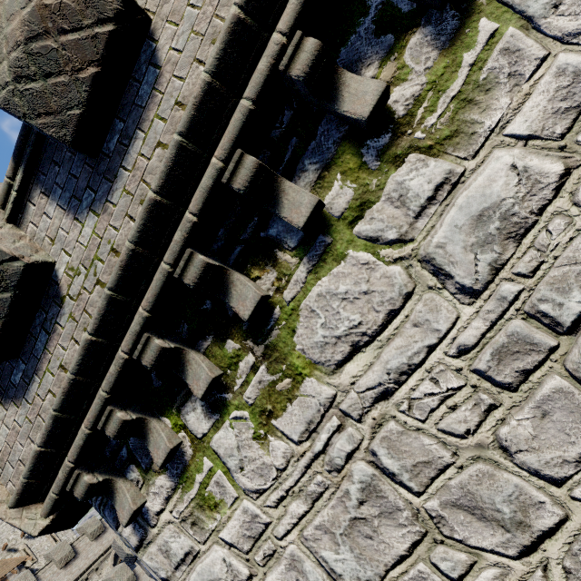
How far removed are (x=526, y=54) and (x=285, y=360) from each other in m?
3.07

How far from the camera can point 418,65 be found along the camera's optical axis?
7.72 feet

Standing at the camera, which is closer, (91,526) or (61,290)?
(61,290)

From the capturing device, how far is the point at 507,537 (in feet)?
7.54

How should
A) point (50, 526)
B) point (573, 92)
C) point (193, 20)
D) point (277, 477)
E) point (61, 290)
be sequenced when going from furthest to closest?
1. point (50, 526)
2. point (61, 290)
3. point (277, 477)
4. point (193, 20)
5. point (573, 92)

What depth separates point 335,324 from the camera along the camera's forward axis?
267 centimetres

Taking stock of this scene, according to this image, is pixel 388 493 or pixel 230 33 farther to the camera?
pixel 388 493

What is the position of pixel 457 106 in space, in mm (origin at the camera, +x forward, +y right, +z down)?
(2275, 1305, -1440)

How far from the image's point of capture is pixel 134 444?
3543 mm

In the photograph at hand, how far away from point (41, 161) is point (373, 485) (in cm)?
473

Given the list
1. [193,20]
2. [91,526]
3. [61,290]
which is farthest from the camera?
[91,526]

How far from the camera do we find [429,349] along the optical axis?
242cm

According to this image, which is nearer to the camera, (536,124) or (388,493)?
(536,124)

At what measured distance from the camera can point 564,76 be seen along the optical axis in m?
2.05

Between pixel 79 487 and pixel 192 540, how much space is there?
57.3 inches

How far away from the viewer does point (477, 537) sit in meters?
2.37

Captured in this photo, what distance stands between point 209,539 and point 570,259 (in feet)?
14.3

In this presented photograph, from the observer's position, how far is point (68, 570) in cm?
2678

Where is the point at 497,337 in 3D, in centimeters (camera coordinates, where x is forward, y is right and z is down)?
(226, 161, 36)

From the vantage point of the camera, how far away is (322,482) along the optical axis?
2779mm

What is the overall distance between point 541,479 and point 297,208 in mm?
2871

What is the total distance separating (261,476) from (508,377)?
96.6 inches

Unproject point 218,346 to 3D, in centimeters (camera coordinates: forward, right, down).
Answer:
(309, -77, 59)
